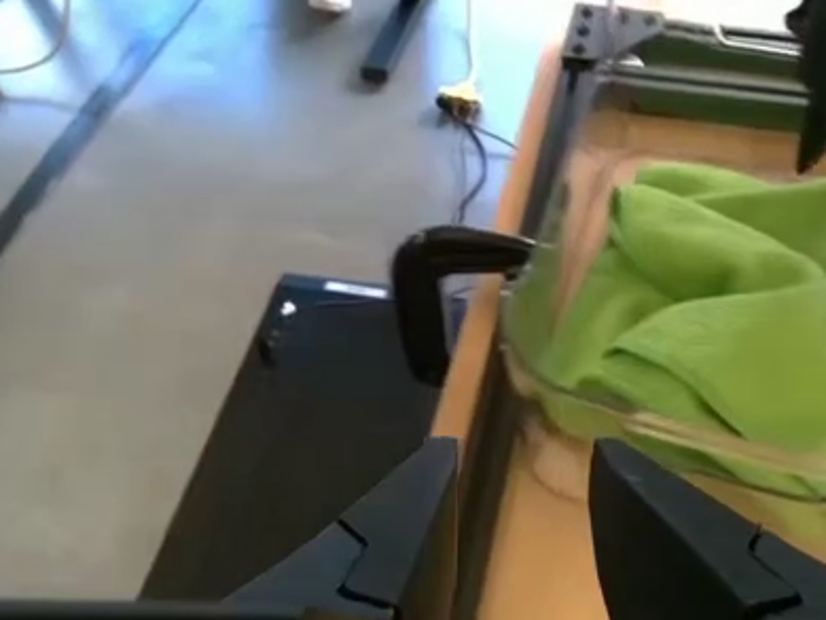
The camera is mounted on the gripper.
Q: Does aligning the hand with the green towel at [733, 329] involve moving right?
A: yes
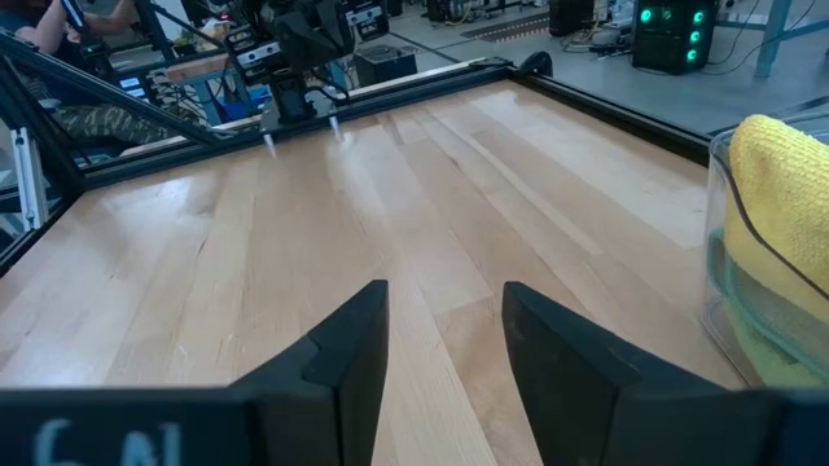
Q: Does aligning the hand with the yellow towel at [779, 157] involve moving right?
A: yes
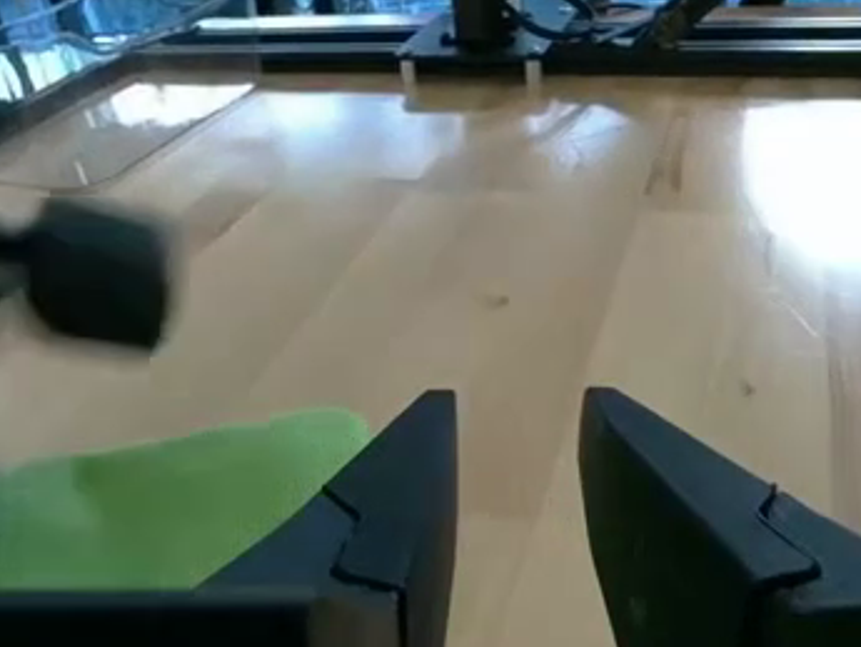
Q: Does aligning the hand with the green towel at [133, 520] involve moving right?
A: no
